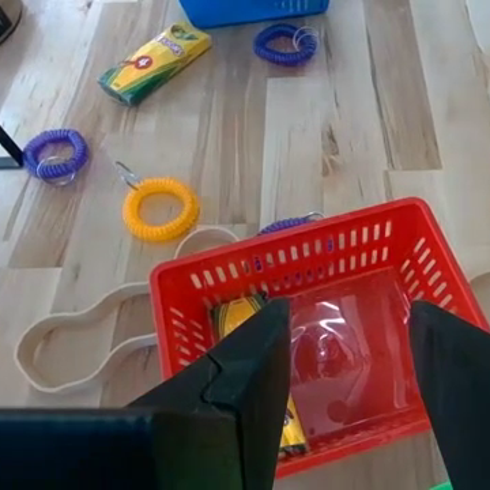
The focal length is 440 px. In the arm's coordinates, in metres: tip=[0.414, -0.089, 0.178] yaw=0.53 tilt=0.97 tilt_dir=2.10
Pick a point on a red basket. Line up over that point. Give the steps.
Red basket: pixel (370, 253)
Spot straight below the gripper: (330, 439)
Offset right in the picture ≈ 0.026 m
Offset up in the picture ≈ 0.106 m
Picture right, in the arm's axes = (cos(yaw), sin(yaw)) = (cos(0.53), sin(0.53)) = (0.863, 0.506)
Picture up, in the arm's axes = (-sin(yaw), cos(yaw)) = (-0.506, 0.863)
Move = offset right × picture right + offset up × picture up = 0.026 × (0.863, 0.506) + 0.106 × (-0.506, 0.863) = (-0.031, 0.105) m
Goal = tip + move = (0.414, -0.089) + (-0.031, 0.105) = (0.383, 0.016) m
Length of the move = √((-0.031)² + 0.105²) = 0.109 m
Already lined up (within 0.02 m)? 0.109 ≥ 0.02, so no
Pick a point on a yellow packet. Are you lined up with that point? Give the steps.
Yellow packet: pixel (165, 55)
Spot straight below the gripper: (330, 439)
Offset right in the picture ≈ -0.133 m
Offset up in the picture ≈ 0.298 m
Picture right, in the arm's axes = (cos(yaw), sin(yaw)) = (cos(0.53), sin(0.53)) = (0.863, 0.506)
Picture up, in the arm's axes = (-sin(yaw), cos(yaw)) = (-0.506, 0.863)
Move = offset right × picture right + offset up × picture up = -0.133 × (0.863, 0.506) + 0.298 × (-0.506, 0.863) = (-0.266, 0.190) m
Goal = tip + move = (0.414, -0.089) + (-0.266, 0.190) = (0.148, 0.101) m
Length of the move = √((-0.266)² + 0.190²) = 0.327 m
Lined up (within 0.02 m)? 0.327 ≥ 0.02, so no
